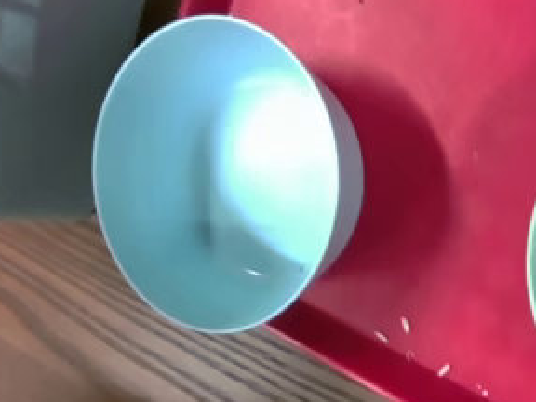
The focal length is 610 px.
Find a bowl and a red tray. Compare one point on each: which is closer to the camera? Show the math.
Bowl: pixel (227, 160), depth ~ 27.8 cm
Red tray: pixel (468, 43), depth ~ 22.1 cm
Comparison: 22.1 < 27.8
Closer to the camera: red tray
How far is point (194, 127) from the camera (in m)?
0.272
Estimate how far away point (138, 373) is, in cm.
33.5
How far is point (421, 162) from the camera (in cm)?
23.6
